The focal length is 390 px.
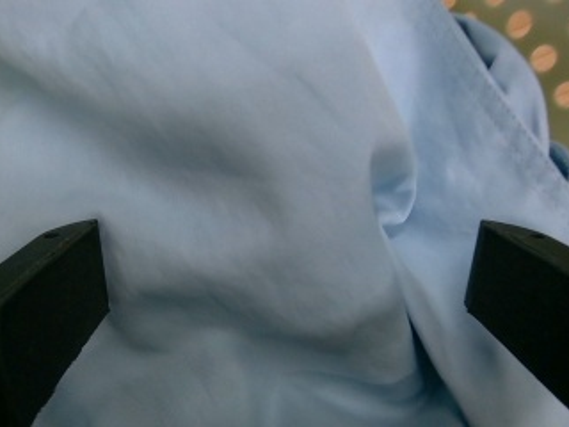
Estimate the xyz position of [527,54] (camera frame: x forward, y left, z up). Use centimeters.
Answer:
(14.4, -8.5, 5.6)

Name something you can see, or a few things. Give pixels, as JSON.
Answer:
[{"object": "cloth", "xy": [242, 196]}]

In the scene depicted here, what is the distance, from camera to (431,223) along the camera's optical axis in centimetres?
13.5

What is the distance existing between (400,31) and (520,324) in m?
0.123

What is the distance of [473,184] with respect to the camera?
0.426 feet

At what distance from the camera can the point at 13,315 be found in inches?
2.22

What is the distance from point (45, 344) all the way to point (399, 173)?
101 mm

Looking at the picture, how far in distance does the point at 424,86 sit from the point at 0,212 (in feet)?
0.483

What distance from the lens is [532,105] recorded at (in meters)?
0.129

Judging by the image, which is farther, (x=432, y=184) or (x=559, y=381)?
(x=432, y=184)

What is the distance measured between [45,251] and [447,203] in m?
0.119

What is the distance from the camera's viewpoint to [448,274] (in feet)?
0.345

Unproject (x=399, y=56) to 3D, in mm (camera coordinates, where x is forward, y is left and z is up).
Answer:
(158, -45, 62)

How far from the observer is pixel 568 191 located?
0.395 ft

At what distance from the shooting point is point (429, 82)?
0.501 feet

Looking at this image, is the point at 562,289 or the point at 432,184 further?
the point at 432,184

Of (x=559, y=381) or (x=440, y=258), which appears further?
(x=440, y=258)

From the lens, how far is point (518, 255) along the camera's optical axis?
84 millimetres
